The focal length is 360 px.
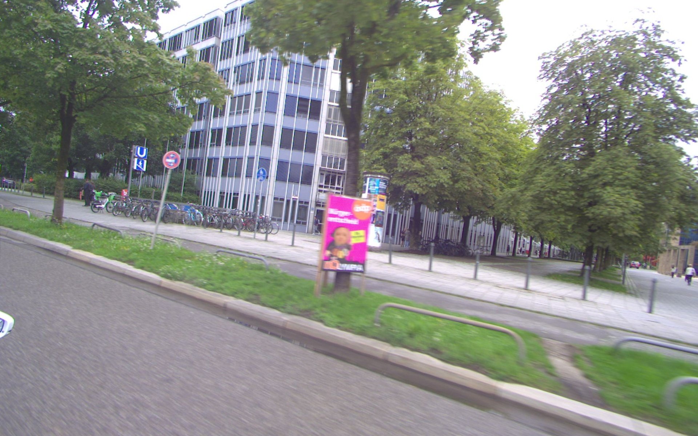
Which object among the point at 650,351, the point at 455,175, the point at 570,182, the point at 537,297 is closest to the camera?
the point at 650,351

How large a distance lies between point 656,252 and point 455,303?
49.0ft

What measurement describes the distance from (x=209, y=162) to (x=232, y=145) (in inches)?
175

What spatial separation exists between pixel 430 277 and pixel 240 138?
30834mm

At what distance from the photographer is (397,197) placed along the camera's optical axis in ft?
70.6

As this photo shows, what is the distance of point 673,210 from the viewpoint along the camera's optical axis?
14.7 metres

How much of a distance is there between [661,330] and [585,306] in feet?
5.79

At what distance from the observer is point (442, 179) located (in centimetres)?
2013

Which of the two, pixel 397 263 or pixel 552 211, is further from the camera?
pixel 552 211

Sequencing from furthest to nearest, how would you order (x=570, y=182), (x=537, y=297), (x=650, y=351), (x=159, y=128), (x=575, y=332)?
(x=570, y=182) > (x=159, y=128) > (x=537, y=297) > (x=575, y=332) > (x=650, y=351)

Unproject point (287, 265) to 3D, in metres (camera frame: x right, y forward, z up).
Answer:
(-1.72, 9.82, -1.00)

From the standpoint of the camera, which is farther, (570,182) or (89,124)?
(570,182)

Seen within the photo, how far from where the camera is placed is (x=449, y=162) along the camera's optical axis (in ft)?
62.7

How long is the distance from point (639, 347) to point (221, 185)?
37.3 m

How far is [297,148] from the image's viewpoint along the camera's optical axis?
34919 mm

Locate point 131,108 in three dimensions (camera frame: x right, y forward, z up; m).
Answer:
(-7.37, 12.08, 3.87)

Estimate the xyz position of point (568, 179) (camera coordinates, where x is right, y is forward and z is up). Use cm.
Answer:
(1018, 1679, 218)

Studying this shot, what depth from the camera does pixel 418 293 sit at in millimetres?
8014

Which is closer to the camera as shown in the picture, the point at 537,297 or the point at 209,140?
the point at 537,297

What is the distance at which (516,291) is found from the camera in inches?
390

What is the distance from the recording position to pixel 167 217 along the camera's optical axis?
1908cm

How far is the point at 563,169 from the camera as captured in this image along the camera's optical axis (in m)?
16.8

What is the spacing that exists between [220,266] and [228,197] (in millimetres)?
31290
